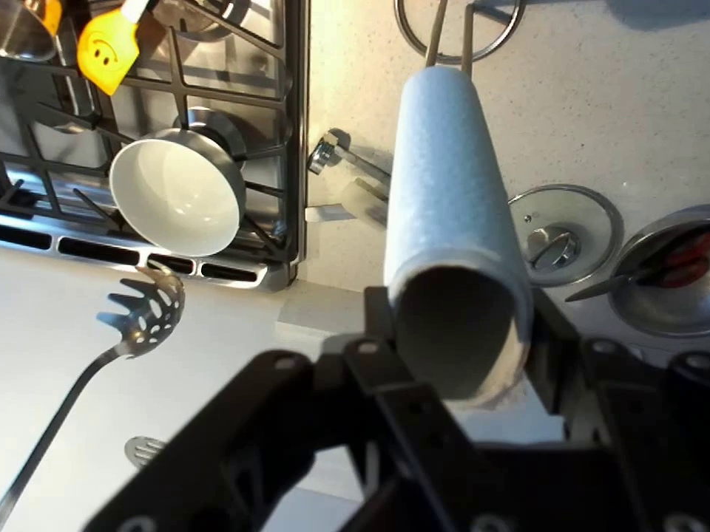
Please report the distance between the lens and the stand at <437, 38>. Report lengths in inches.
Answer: 22.8 in
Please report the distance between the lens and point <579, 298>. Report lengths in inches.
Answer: 30.1 in
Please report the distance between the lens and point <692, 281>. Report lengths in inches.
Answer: 28.6 in
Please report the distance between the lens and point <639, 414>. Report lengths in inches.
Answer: 3.8 in
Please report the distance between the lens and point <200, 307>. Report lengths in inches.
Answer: 33.4 in
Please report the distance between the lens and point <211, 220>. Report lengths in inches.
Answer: 29.6 in
